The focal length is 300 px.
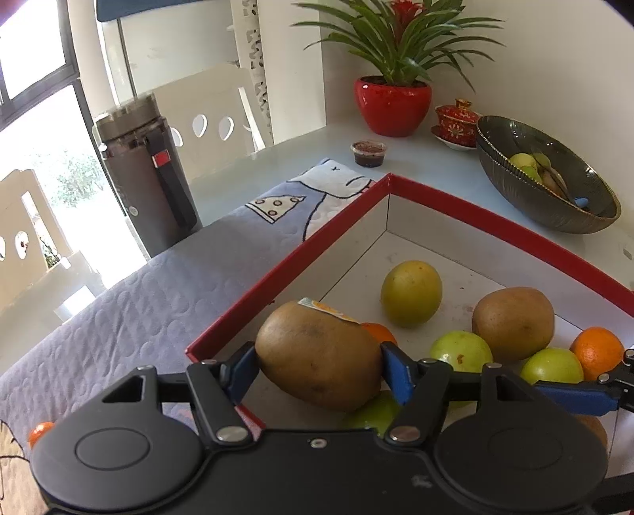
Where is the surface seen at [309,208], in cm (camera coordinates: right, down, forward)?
(-1.0, -7.3, 31.0)

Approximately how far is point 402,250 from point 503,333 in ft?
0.429

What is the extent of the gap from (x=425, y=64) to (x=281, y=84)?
15.00 inches

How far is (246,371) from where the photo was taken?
0.115 m

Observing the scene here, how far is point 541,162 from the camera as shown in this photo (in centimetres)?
34.9

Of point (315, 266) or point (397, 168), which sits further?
point (397, 168)

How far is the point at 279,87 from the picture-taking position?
64.4 cm

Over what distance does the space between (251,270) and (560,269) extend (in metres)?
0.270

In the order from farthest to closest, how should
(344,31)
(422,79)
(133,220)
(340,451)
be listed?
(422,79) → (344,31) → (133,220) → (340,451)

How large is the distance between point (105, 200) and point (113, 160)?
1710 mm

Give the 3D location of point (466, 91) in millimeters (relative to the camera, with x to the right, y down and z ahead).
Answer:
(312, -389, 473)

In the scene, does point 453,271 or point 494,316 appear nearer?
point 494,316

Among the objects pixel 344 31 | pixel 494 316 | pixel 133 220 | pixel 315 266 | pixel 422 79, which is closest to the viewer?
pixel 494 316

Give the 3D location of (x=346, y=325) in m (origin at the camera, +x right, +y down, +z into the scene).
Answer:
(0.012, 0.021, 0.128)

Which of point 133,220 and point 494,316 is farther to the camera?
point 133,220

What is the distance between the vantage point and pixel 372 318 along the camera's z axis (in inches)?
8.77

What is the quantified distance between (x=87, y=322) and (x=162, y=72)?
909 millimetres

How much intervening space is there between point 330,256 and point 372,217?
0.062m

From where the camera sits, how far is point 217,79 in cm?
50.9

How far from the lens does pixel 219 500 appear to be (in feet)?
0.132

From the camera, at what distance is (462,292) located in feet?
0.759

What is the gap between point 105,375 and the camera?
19.4 cm

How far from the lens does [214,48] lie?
2.417ft
